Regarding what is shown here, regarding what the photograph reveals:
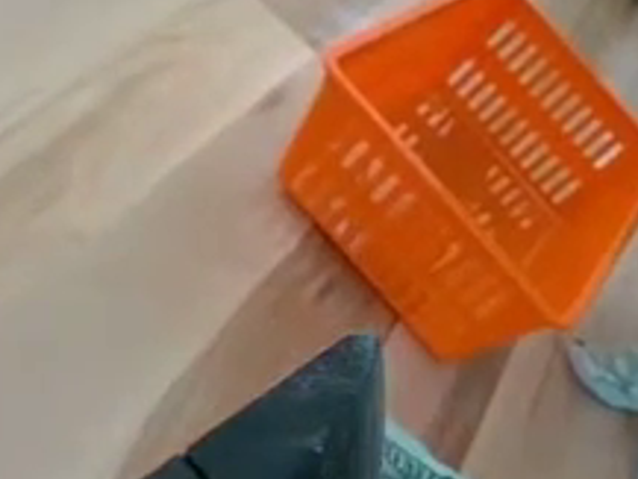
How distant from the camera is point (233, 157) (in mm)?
330

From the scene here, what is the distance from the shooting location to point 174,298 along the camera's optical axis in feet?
0.934

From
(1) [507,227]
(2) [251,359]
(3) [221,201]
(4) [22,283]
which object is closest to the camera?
(4) [22,283]

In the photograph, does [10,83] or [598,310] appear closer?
[10,83]

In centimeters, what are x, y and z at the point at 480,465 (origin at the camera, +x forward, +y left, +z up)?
(31.3, -5.4, -7.5)

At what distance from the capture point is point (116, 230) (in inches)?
11.30

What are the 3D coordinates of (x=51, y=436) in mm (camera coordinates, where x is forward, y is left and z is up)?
(243, 63, -47)

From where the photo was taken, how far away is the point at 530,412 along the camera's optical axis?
341mm

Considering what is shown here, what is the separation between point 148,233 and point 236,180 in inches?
1.71

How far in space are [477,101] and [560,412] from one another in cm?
14.3

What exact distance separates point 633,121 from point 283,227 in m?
0.165

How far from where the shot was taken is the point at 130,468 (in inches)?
9.80

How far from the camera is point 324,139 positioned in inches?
12.22

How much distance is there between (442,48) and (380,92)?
4.6cm

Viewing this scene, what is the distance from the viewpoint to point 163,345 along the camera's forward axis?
0.274 m

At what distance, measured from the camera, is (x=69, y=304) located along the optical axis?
26.6 cm

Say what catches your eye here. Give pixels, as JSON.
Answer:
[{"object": "bin", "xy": [474, 204]}]

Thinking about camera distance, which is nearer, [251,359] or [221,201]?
[251,359]
